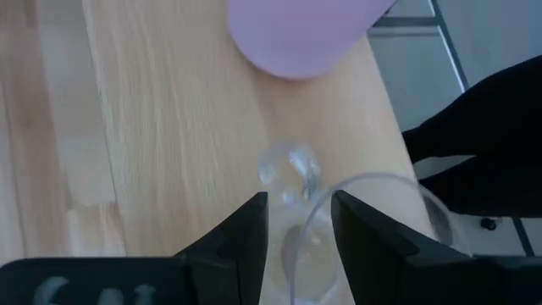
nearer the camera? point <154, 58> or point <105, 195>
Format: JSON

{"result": "point <154, 58>"}

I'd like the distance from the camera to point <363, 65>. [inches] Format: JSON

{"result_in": 8.1}

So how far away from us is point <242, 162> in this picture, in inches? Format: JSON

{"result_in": 6.3}

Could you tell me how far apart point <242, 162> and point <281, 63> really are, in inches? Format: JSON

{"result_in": 2.5}

